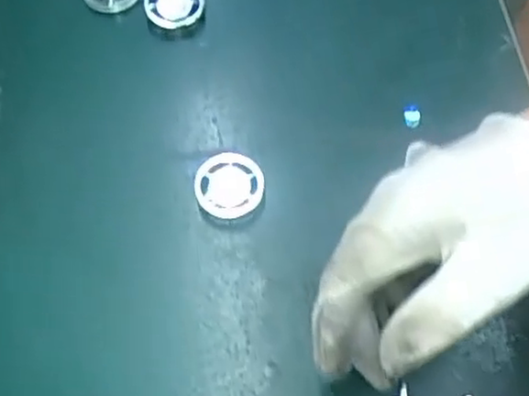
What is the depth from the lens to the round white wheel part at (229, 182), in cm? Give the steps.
Opposite edges: (193, 186), (264, 186)
Real span parallel to the image plane ≈ 4.2 cm
Span in pixels = 264 - 193 = 71 px
Focal length ≈ 710 px
Distance = focal length × real span / span in pixels = 710 × 4.2 / 71 = 42.0 cm
